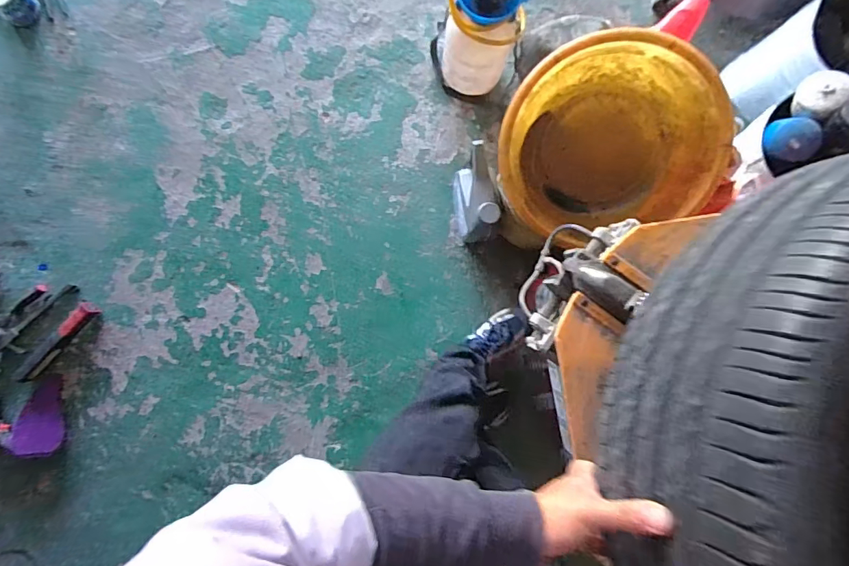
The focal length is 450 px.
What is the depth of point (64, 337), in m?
1.33
